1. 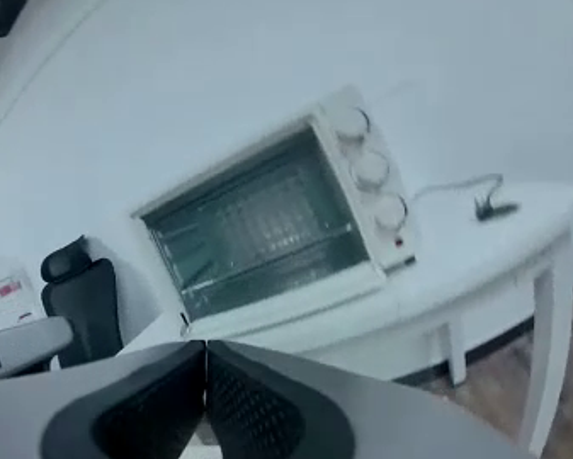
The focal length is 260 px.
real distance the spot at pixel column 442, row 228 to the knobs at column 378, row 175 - 23.6 cm
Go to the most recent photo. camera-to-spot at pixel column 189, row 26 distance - 79.1 cm
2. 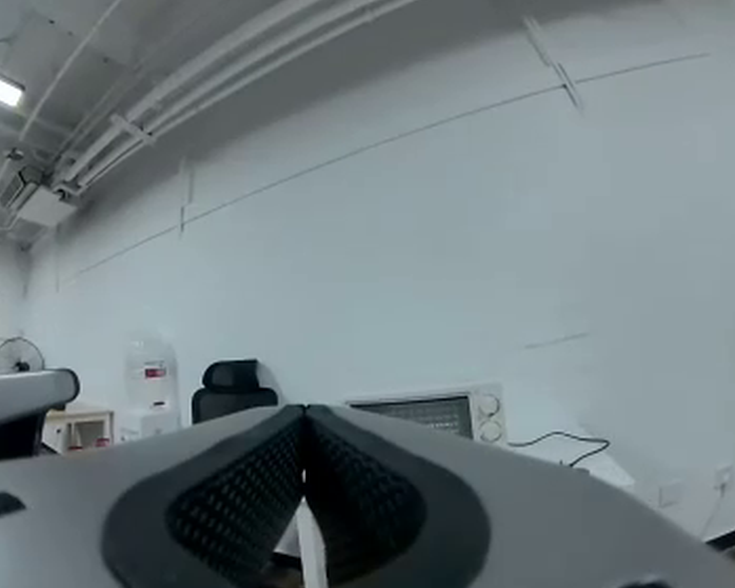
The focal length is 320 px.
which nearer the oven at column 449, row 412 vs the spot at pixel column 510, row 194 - The oven at column 449, row 412
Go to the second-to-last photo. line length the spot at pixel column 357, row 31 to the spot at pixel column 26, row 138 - 171.2 cm
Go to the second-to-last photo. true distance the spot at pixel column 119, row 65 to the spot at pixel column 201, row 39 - 39.4 cm
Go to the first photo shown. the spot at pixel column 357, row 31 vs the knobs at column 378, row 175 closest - The knobs at column 378, row 175
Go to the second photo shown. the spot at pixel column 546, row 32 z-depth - 128.6 cm
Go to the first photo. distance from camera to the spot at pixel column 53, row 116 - 88.3 cm
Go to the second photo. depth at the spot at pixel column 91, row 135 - 205.3 cm
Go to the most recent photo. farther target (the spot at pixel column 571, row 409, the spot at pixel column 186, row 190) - The spot at pixel column 186, row 190
